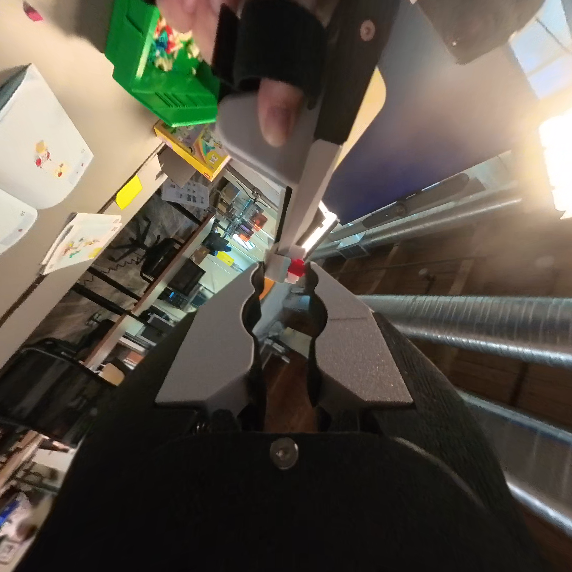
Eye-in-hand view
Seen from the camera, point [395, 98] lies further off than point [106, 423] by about 131 cm.
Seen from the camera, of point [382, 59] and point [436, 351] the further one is point [436, 351].
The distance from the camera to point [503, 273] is 241 cm.
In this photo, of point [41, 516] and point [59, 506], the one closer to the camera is point [59, 506].
